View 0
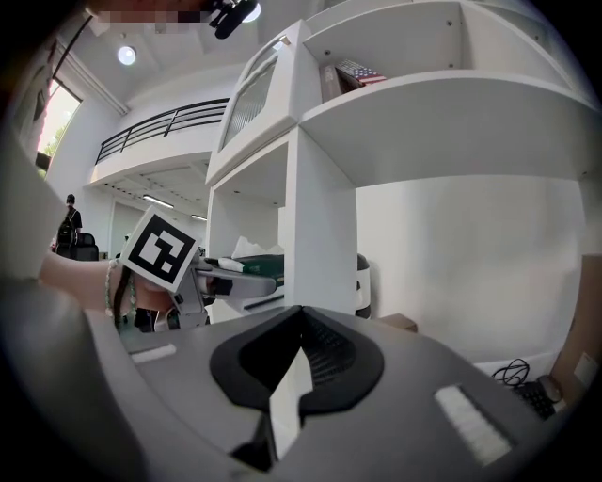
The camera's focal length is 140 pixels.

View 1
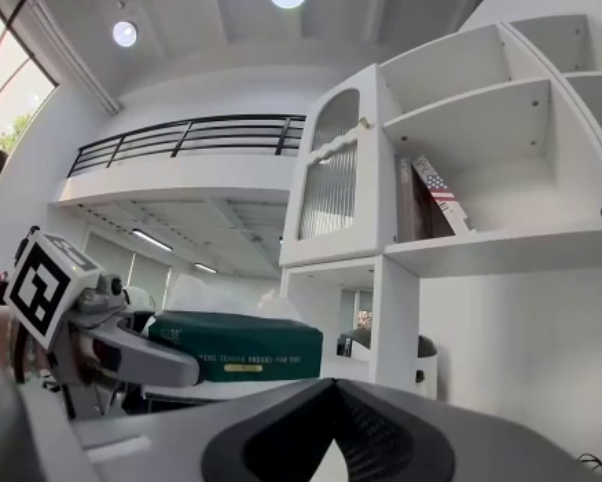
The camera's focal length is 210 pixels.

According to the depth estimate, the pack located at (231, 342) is 5.9 inches from the camera.
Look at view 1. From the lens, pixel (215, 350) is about 5.7 inches away.
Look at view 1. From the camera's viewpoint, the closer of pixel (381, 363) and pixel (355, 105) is pixel (381, 363).
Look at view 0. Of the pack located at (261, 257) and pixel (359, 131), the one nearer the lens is pixel (359, 131).
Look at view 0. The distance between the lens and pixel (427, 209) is 23.6 inches.
